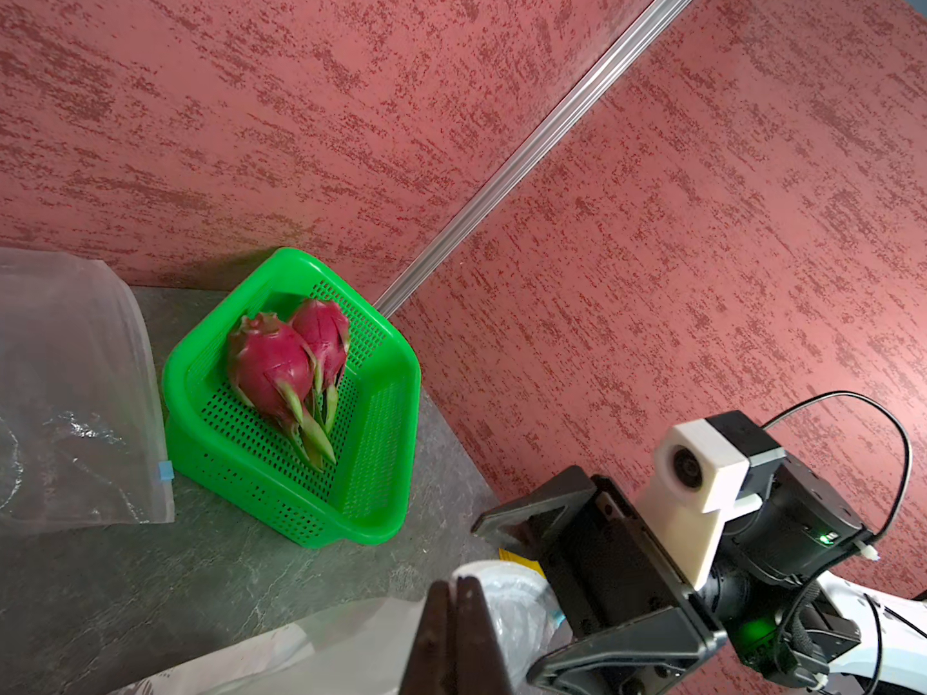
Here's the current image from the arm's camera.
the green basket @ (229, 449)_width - 27 centimeters
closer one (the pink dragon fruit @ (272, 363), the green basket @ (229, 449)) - the green basket
